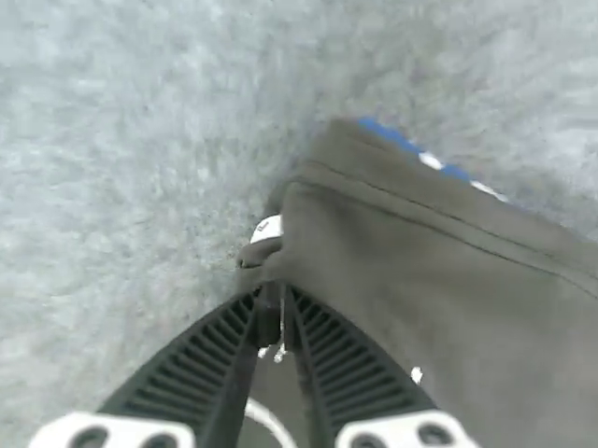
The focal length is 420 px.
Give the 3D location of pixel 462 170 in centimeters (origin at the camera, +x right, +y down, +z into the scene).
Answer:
(6.6, -2.3, 18.0)

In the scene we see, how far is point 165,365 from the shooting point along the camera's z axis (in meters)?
0.092

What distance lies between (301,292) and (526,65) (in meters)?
0.138

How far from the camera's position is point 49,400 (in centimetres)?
16.8

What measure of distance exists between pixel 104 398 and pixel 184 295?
0.174ft

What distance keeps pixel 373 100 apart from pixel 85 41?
0.361 feet

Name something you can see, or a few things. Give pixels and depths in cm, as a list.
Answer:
- olive-grey shirt (448, 309): 15.0 cm
- small white tag (266, 229): 14.4 cm

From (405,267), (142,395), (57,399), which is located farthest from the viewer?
(57,399)

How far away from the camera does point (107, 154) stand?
0.160m

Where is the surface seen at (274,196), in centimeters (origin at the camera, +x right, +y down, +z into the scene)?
(-1.3, -1.1, 16.6)

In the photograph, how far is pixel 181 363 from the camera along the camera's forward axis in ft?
0.307

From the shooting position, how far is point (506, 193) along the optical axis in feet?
0.603

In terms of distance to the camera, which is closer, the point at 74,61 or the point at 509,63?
the point at 74,61

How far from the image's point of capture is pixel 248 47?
162mm

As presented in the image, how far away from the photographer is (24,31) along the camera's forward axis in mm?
150

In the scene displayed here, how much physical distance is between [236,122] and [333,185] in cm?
5.0

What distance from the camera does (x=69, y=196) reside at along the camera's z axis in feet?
0.524

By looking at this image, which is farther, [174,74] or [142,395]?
[174,74]
